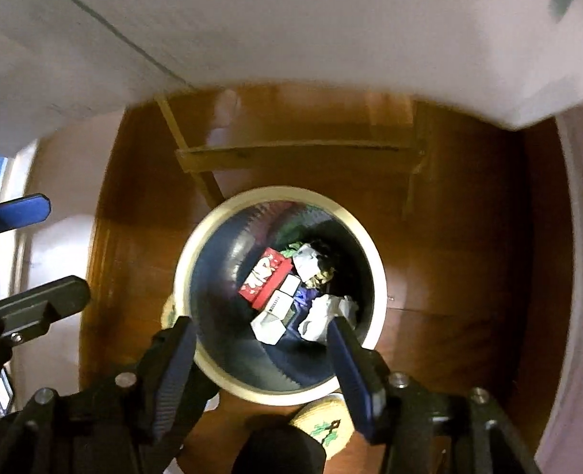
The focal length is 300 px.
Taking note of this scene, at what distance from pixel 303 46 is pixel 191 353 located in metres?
0.117

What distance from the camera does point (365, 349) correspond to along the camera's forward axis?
3.81 inches

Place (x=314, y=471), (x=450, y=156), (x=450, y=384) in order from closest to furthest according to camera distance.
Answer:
1. (x=314, y=471)
2. (x=450, y=384)
3. (x=450, y=156)

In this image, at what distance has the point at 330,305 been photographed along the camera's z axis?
0.424m

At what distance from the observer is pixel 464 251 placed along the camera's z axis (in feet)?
1.492

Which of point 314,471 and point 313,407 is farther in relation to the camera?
point 313,407

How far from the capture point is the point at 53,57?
6.2 centimetres

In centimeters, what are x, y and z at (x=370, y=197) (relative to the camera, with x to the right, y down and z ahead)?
(14.4, -7.2, 51.4)

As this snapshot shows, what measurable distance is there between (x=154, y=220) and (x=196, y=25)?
0.651 meters

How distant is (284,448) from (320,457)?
0.258 ft

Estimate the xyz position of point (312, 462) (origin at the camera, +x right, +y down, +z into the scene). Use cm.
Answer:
(4.3, 34.5, 35.6)

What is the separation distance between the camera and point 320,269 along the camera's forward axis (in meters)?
0.448

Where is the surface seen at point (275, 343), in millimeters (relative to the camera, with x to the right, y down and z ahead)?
(-22, 162, 427)

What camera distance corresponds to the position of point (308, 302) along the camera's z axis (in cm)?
43.2

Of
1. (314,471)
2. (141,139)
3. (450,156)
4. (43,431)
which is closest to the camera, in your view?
(43,431)

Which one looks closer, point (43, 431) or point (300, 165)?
point (43, 431)

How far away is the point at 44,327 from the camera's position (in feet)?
0.257

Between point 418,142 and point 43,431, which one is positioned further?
point 418,142

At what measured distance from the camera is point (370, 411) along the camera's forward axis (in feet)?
0.232

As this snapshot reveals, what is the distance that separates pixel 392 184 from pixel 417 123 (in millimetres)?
176

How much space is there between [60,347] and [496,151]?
42.28 inches

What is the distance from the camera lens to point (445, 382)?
1.396 ft

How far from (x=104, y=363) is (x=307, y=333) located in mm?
594
